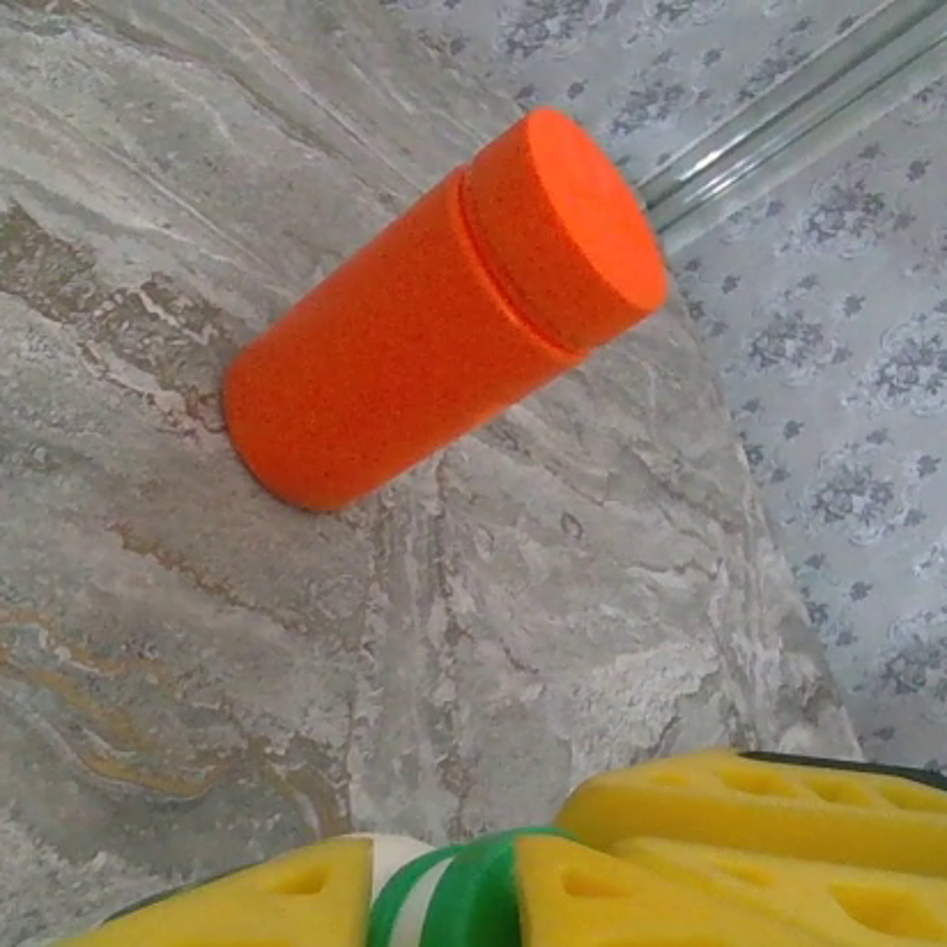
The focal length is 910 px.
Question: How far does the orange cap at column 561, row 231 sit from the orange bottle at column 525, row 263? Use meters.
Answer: 0.010 meters

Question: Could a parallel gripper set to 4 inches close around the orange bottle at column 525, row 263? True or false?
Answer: True

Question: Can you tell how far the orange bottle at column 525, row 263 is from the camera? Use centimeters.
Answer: 18.4 centimeters

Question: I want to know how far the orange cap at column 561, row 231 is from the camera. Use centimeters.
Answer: 17.8 centimeters

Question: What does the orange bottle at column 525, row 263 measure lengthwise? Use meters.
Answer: 0.116 meters

